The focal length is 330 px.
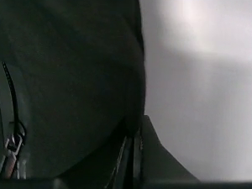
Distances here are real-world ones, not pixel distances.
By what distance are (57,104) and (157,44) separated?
6.4cm

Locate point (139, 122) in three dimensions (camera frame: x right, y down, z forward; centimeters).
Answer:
(0.6, 1.1, 13.4)

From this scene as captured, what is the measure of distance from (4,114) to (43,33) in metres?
0.058

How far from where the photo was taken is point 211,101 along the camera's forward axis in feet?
0.538

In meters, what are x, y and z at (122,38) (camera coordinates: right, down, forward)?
(-0.001, -0.027, 0.158)

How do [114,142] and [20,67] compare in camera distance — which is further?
[20,67]

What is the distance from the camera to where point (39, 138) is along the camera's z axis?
0.193 meters

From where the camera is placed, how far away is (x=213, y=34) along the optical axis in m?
0.151

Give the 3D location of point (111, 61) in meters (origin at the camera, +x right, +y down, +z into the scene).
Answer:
(-0.007, -0.016, 0.164)

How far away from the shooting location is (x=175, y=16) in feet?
0.497

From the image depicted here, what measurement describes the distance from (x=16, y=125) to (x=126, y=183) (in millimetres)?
134

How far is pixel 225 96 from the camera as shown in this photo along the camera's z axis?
6.34 inches

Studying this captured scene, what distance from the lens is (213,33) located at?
0.151 metres

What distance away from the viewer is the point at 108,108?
17.6cm

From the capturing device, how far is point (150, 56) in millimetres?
162

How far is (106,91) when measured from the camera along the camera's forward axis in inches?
6.77

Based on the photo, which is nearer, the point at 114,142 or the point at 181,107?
the point at 114,142

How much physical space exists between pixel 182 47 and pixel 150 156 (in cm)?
7.6

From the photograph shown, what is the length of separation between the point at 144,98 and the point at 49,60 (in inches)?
2.09
